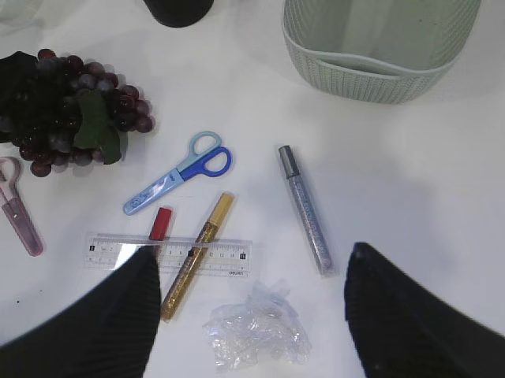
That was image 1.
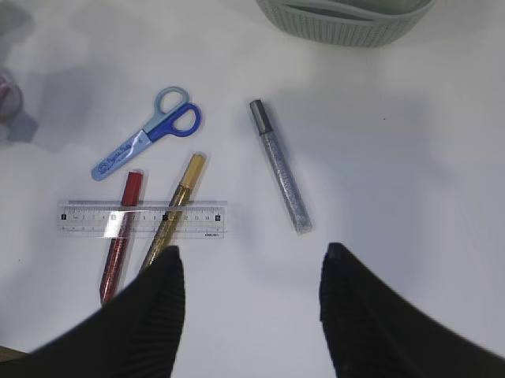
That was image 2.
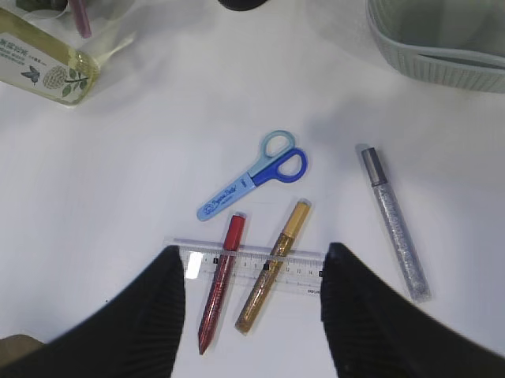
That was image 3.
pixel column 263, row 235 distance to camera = 37 centimeters
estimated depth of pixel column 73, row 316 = 43 centimeters
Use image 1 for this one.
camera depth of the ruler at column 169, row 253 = 37 centimeters
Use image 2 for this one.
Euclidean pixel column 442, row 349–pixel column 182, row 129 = 34 centimeters
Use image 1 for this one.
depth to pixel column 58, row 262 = 40 centimeters
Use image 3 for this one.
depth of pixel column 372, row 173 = 33 centimeters
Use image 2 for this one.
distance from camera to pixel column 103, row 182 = 39 centimeters
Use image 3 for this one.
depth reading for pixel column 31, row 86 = 41 centimeters
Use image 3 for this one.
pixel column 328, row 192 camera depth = 35 centimeters
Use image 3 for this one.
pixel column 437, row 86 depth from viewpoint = 33 centimeters
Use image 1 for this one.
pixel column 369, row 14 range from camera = 41 centimeters
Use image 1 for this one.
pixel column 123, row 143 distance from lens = 42 centimeters
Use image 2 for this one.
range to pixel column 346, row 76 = 36 centimeters
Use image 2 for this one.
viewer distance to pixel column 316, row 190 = 35 centimeters
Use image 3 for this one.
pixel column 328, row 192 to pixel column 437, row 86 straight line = 13 centimeters
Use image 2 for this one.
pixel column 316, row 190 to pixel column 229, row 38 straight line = 17 centimeters
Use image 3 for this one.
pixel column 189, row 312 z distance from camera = 38 centimeters
